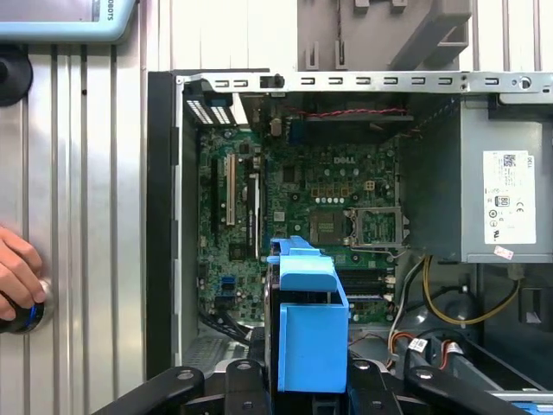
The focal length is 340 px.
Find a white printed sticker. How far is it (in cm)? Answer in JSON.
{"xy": [510, 176], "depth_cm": 28.4}
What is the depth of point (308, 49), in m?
0.419
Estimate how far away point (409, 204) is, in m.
0.397
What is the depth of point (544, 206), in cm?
28.2
